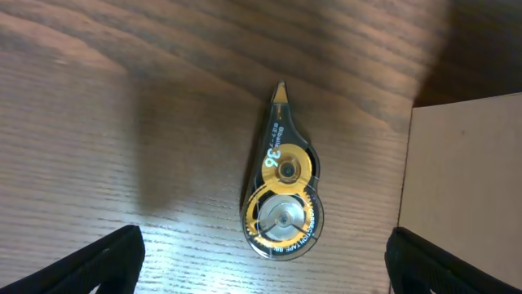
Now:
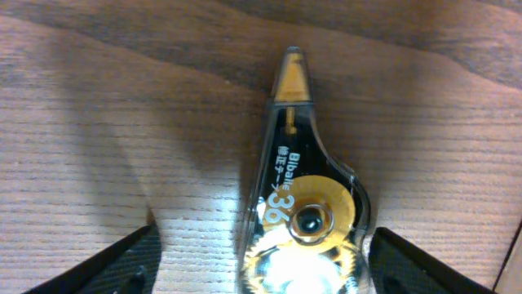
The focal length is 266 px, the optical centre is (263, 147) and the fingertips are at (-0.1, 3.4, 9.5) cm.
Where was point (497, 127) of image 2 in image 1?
[378, 140]
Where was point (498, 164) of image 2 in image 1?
[382, 162]
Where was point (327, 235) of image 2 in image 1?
[297, 179]
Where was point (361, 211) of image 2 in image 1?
[315, 167]
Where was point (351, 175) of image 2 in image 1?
[309, 145]
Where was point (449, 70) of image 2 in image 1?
[351, 107]
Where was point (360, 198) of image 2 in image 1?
[314, 159]
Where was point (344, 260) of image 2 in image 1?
[306, 197]
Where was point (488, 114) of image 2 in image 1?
[373, 133]
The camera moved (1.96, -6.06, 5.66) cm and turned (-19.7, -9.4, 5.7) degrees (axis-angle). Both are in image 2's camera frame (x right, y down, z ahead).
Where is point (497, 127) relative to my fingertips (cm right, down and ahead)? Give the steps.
Same point in image 1: (378, 140)
Lens distortion: small
Without the rotation = (378, 140) rotated by (19.7, 9.4, -5.7) degrees = (441, 22)
Parallax in y = 22 - 127 = -105 px
Pixels from centre = 22 - 147 = -125 px
Depth = (focal length × move down - pixels from centre × move ahead) / parallax = (266 × (-6.06) - (-125) × 5.66) / (-105) = (-1611.96 - (-707.5)) / (-105) = -904.46 / (-105) = 8.6 cm
Right of the camera ≈ 7.7 cm
Down from the camera ≈ -0.6 cm
From the fingertips = (right, down, depth) - fingertips = (7.7, -0.6, 8.6) - (-0.1, 3.4, 9.5) = (7.8, -4.0, -0.9) cm
Would closing now pinch that exact spot? no
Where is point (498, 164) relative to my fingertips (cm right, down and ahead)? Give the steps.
Same point in image 1: (382, 162)
Lens distortion: small
Without the rotation = (382, 162) rotated by (19.7, 9.4, -5.7) degrees = (444, 49)
Parallax in y = 49 - 164 = -115 px
Pixels from centre = 49 - 147 = -98 px
Depth = (focal length × move down - pixels from centre × move ahead) / parallax = (266 × (-6.06) - (-98) × 5.66) / (-115) = (-1611.96 - (-554.68)) / (-115) = -1057.28 / (-115) = 9.2 cm
Right of the camera ≈ 8.3 cm
Down from the camera ≈ 0.6 cm
From the fingertips = (right, down, depth) - fingertips = (8.3, 0.6, 9.2) - (-0.1, 3.4, 9.5) = (8.4, -2.8, -0.3) cm
Would closing now pinch that exact spot? no
